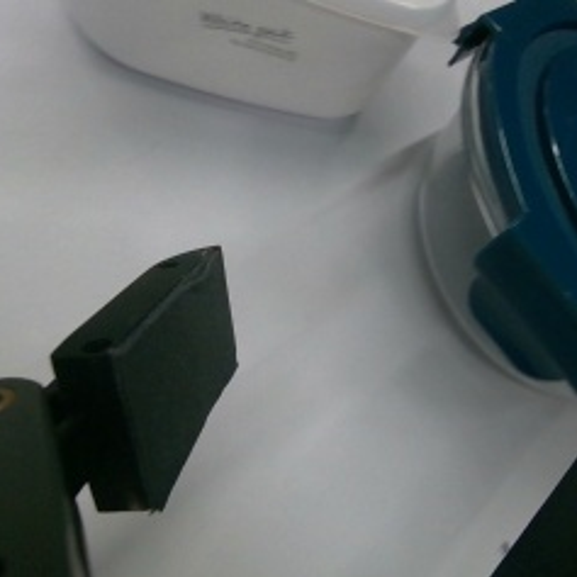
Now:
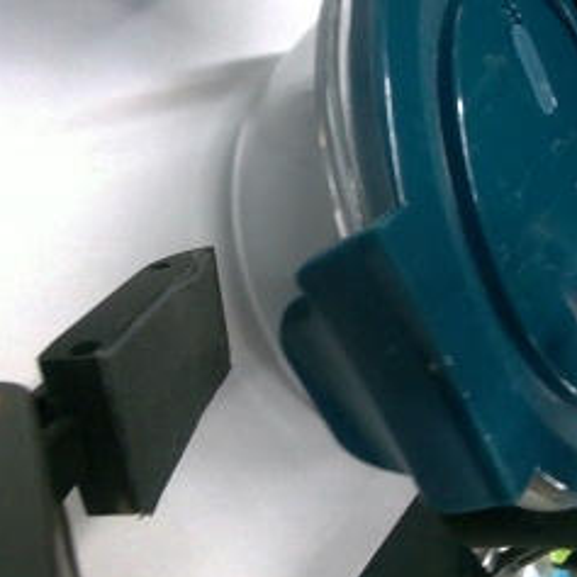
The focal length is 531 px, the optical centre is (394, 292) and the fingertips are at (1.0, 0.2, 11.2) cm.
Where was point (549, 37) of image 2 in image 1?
out of view
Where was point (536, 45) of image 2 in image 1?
out of view
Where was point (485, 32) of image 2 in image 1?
[567, 92]
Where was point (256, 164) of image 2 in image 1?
[433, 208]
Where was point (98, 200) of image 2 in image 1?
[346, 249]
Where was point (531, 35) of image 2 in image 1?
out of view
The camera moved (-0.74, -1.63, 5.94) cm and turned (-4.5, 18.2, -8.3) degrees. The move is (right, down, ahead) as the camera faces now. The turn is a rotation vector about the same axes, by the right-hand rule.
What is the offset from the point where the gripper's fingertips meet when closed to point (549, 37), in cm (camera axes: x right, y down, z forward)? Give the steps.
In image 1: out of view, so can't triangulate
Depth ~ 13.6 cm
Right of the camera = (x - centre x) * depth / focal length = (549 - 394) * 13.6 / 531 = 4.0 cm
Down from the camera = (y - centre y) * depth / focal length = (37 - 292) * 13.6 / 531 = -6.5 cm
From the fingertips = (right, down, depth) - fingertips = (4.0, -6.5, 13.6) - (1.0, 0.2, 11.2) = (3.0, -6.7, 2.4) cm
Is that point where the fingertips would close? no
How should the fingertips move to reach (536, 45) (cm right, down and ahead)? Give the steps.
In image 1: out of view, so can't triangulate
Depth ~ 12.9 cm
Right of the camera = (x - centre x) * depth / focal length = (536 - 394) * 12.9 / 531 = 3.4 cm
Down from the camera = (y - centre y) * depth / focal length = (45 - 292) * 12.9 / 531 = -6.0 cm
From the fingertips = (right, down, depth) - fingertips = (3.4, -6.0, 12.9) - (1.0, 0.2, 11.2) = (2.4, -6.2, 1.7) cm
Is that point where the fingertips would close? no
